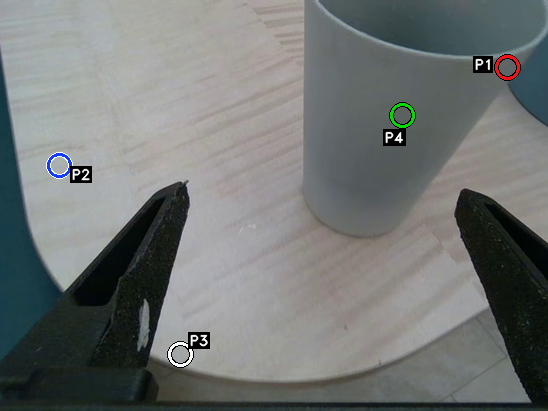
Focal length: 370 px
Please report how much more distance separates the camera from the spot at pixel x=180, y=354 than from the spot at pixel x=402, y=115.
0.041 meters
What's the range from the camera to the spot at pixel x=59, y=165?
0.226 meters
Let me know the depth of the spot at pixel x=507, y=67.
0.110 meters
